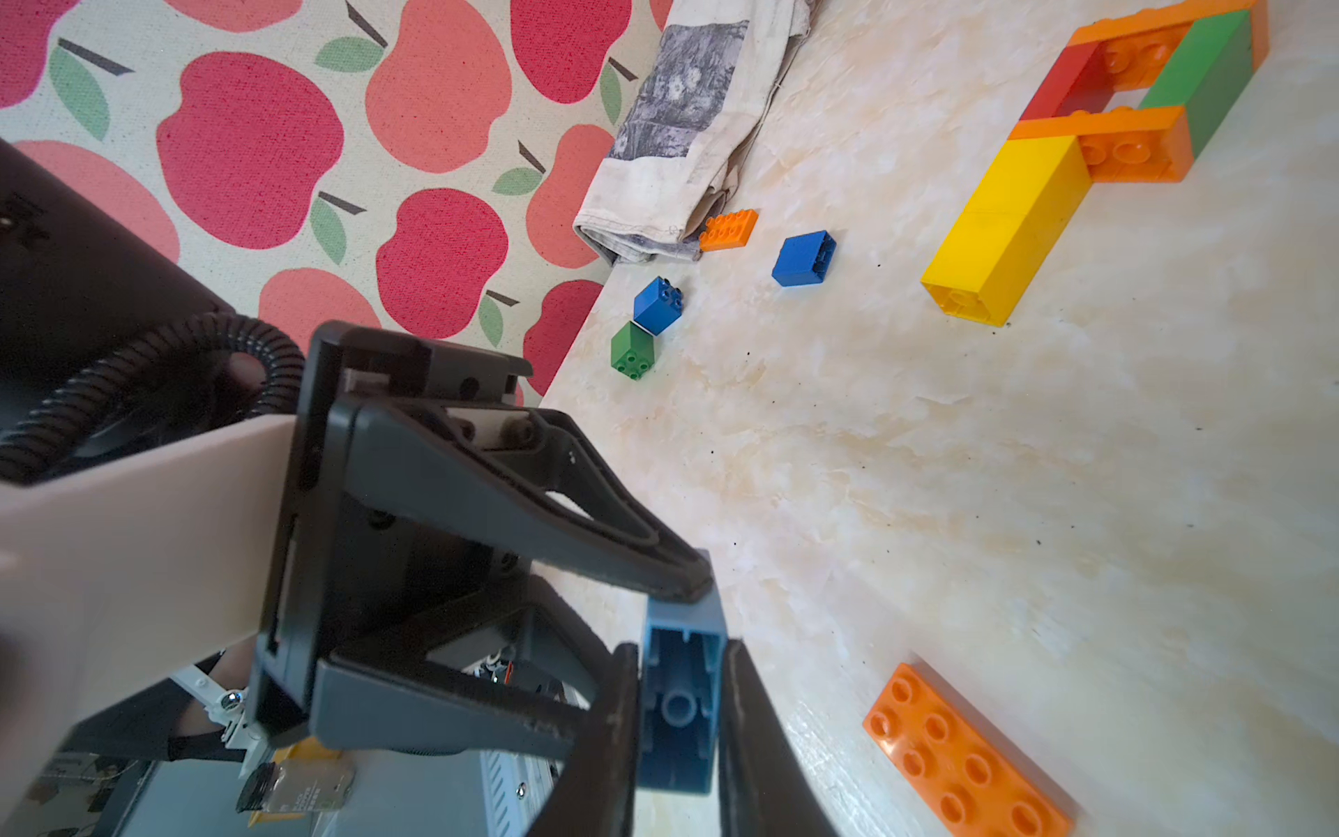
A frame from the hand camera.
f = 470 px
0.06 m of clearance, enough for the dark blue lego brick at [806, 251]?
(A) No (B) Yes
(B)
Measure how far the orange brick at [1132, 144] and the dark blue lego brick at [806, 251] are from each other.
(A) 0.175 m (B) 0.101 m (C) 0.301 m
(A)
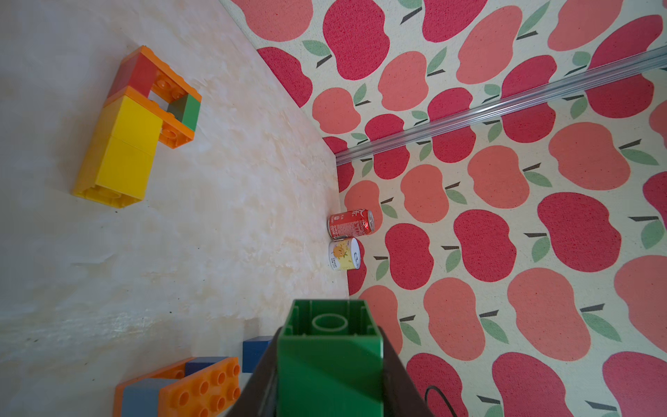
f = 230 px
0.03 m of clearance, enough for the red can?
(A) Yes (B) No
(B)
Measure how far the red can at [353, 223] and the green brick at [330, 337] are from each other.
(A) 0.532 m (B) 0.278 m
(A)
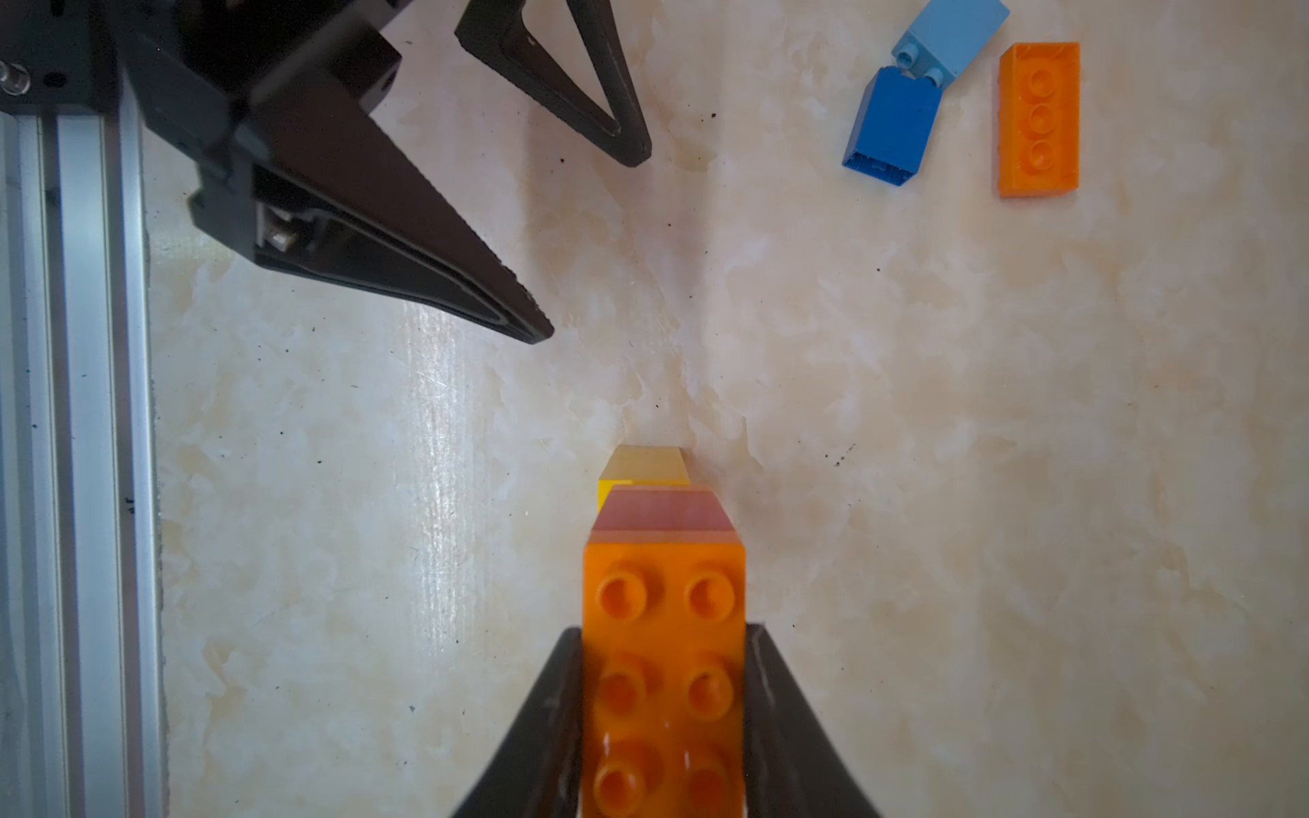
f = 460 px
0.077 m of clearance, enough for the orange brick at [1038, 66]?
(A) Yes (B) No
(A)
